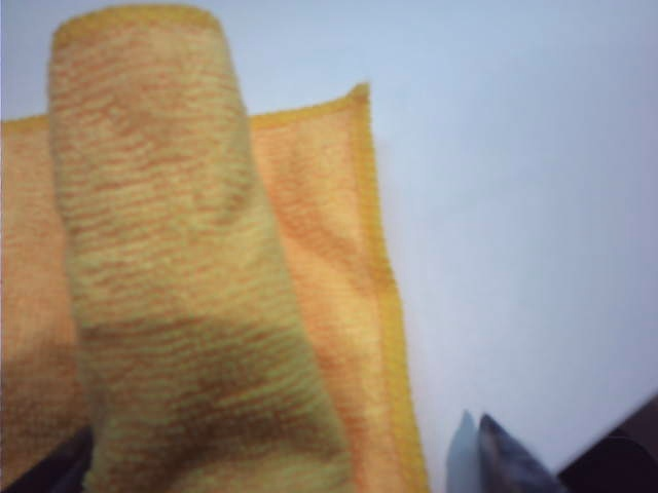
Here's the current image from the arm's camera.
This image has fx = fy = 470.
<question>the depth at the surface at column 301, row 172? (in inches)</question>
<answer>4.8 inches</answer>
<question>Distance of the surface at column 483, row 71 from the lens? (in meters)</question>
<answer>0.135 meters</answer>
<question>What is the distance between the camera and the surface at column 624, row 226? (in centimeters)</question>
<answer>12.3 centimeters</answer>
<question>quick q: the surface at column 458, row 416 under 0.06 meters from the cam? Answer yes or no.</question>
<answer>no</answer>
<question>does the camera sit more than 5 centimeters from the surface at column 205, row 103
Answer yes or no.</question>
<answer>yes</answer>
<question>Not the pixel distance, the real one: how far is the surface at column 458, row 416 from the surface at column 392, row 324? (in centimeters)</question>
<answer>2.6 centimeters</answer>
